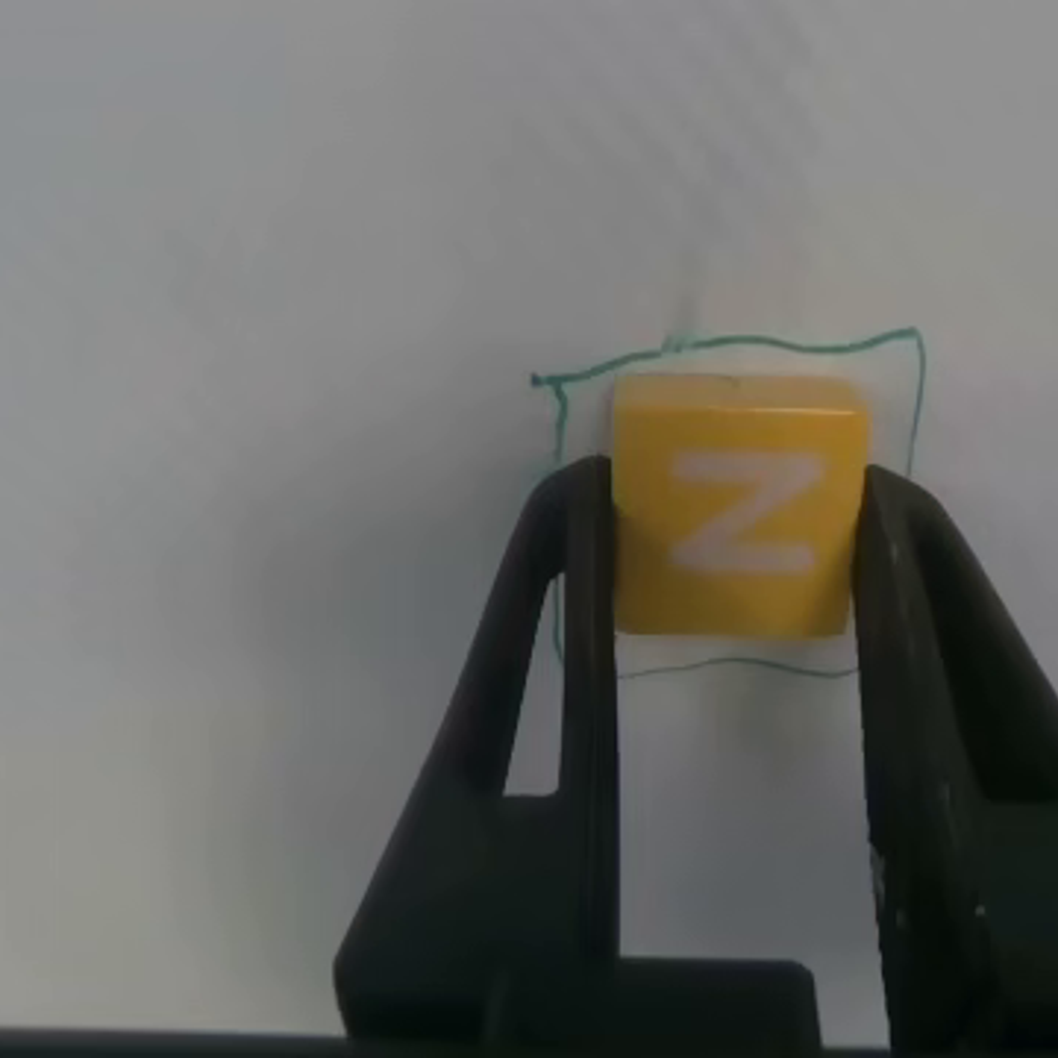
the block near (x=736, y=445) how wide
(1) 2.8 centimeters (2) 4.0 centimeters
1

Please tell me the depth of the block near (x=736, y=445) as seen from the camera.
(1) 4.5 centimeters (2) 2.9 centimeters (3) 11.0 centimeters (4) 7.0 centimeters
3

